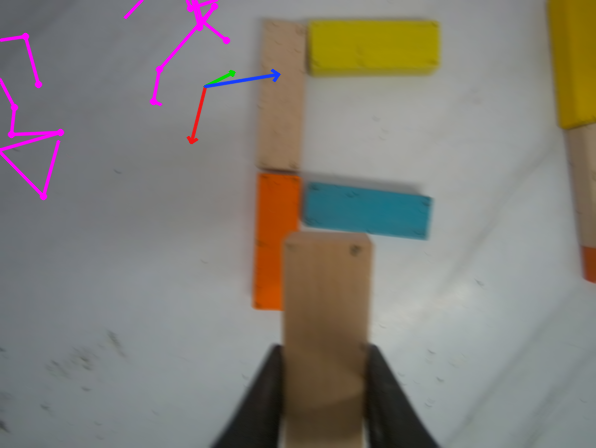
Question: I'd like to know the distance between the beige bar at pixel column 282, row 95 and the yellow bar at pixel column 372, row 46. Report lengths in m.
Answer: It's about 0.067 m.

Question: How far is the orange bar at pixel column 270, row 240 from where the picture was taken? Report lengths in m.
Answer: Its depth is about 0.170 m.

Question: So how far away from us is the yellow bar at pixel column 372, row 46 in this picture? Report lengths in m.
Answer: It's roughly 0.166 m from the lens.

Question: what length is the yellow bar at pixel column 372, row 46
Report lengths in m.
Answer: 0.089 m end to end.

